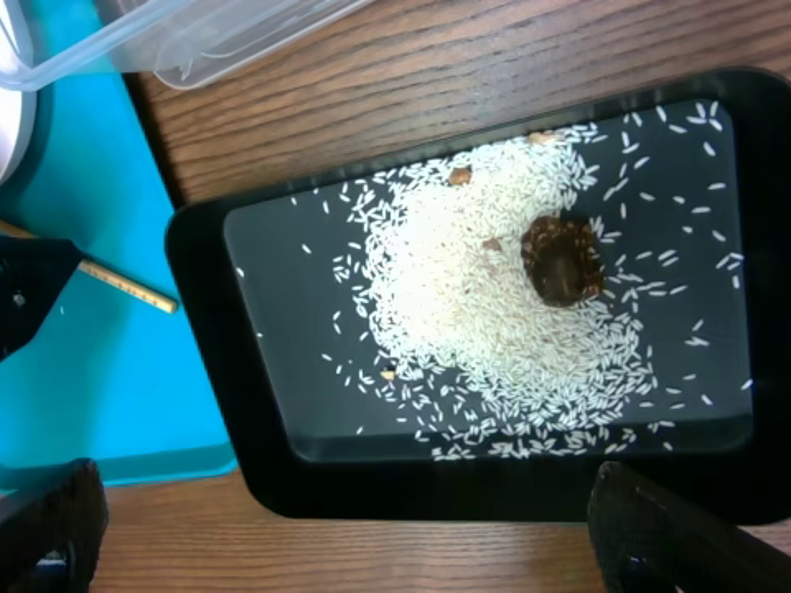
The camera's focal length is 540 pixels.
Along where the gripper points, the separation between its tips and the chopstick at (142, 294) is 9.1 inches.
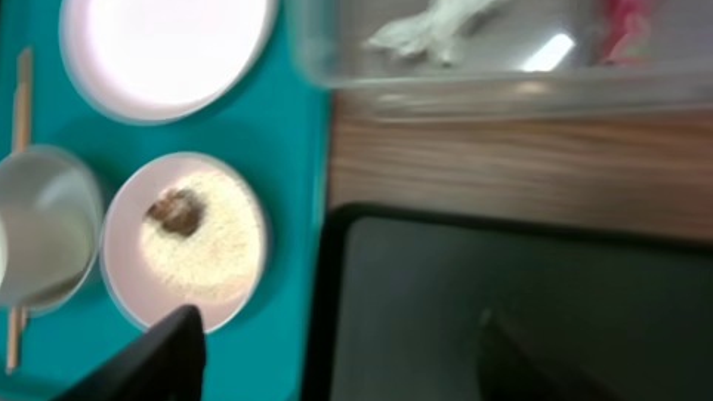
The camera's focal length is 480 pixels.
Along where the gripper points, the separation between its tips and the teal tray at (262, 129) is 10.4 inches.
